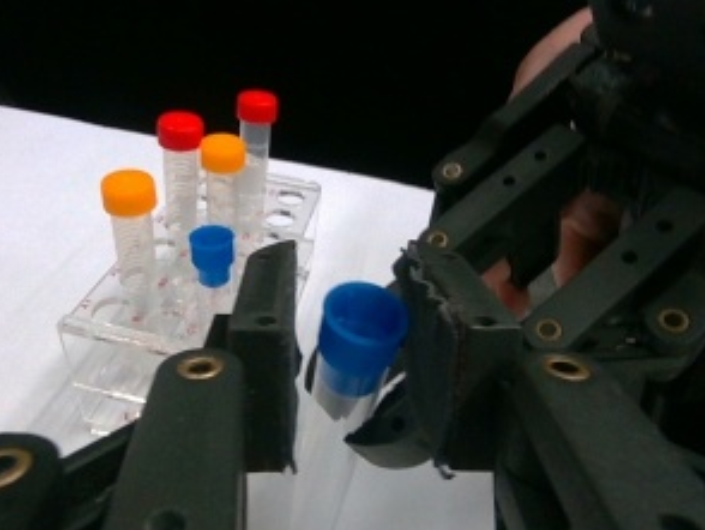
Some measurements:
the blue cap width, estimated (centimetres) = 1.6
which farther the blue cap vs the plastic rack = plastic rack
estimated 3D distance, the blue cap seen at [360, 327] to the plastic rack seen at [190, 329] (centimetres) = 12.6
